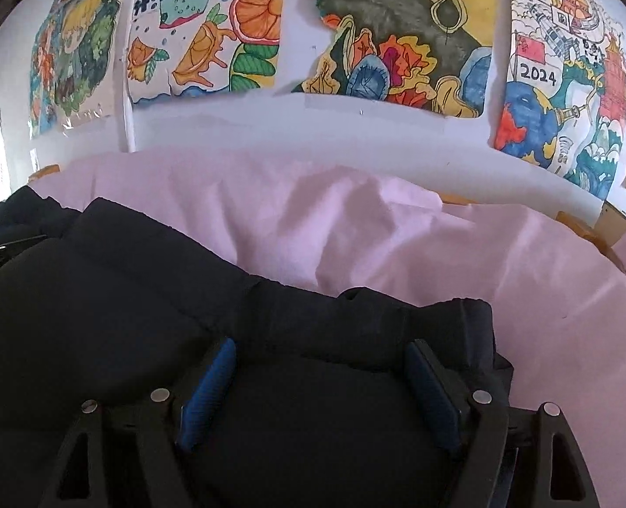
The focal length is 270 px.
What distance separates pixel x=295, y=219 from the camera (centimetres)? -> 20.9cm
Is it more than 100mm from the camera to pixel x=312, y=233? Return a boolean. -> True
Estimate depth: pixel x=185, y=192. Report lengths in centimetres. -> 22.8cm
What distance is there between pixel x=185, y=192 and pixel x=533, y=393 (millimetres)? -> 296mm
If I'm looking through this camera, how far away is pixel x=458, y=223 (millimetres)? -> 206mm
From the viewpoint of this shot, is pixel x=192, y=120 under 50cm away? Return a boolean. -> True
